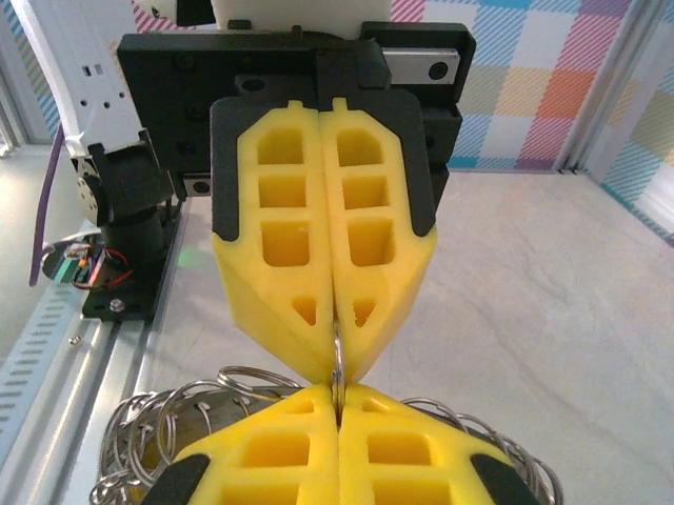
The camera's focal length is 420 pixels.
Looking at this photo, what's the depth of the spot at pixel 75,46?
Roughly 33.4 centimeters

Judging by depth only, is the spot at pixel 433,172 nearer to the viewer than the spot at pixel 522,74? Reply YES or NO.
YES

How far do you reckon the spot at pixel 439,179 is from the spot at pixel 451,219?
Roughly 48.9 centimeters

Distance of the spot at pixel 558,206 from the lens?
Roughly 67.4 centimeters

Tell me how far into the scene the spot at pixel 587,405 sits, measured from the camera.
Roughly 38.8 centimeters

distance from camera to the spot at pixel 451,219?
Roughly 61.6 centimeters

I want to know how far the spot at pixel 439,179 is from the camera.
Roughly 14.8 centimeters

